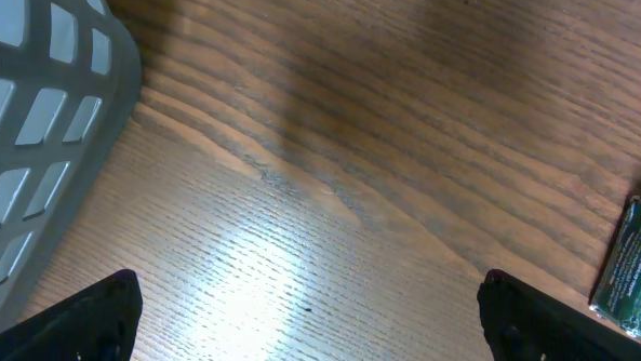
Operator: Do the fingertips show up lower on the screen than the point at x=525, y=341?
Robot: no
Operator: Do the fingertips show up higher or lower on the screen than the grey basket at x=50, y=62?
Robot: lower
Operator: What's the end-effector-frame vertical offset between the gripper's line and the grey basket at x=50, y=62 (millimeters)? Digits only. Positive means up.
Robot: 52
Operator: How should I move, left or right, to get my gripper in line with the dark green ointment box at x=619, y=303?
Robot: right
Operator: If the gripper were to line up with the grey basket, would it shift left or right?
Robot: left
